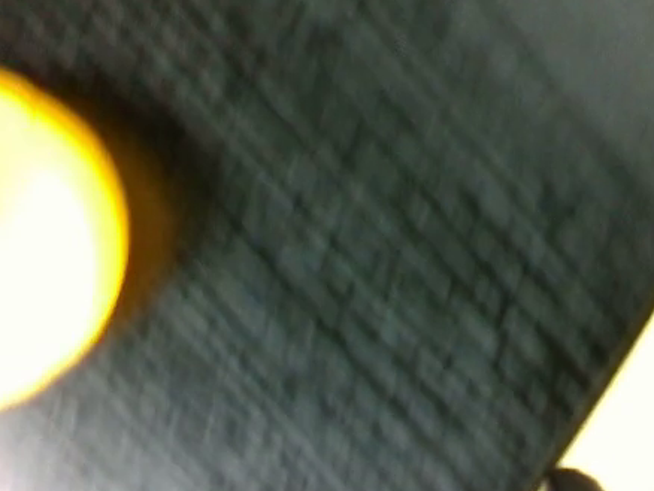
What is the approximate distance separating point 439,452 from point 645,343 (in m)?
0.040

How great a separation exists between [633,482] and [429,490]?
35 mm

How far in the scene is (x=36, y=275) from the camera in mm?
140

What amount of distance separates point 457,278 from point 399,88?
3.3 cm

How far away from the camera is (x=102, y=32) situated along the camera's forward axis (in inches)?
5.95

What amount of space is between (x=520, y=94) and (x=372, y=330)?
0.046m

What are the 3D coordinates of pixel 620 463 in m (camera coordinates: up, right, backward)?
(-0.037, 0.050, -0.153)

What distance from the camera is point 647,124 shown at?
0.483ft

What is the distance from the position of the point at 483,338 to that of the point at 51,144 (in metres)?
0.075

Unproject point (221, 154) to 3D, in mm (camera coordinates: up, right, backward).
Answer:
(15, -17, -152)

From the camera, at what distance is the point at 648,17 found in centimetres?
14.5

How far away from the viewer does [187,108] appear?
0.497 ft

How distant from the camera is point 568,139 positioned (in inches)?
5.84

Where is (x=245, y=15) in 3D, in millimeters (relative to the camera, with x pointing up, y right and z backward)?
(37, -13, -149)

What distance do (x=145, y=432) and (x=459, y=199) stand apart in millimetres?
67

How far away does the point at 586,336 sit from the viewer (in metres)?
0.151

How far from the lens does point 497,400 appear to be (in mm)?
153

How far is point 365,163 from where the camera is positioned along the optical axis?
0.151m
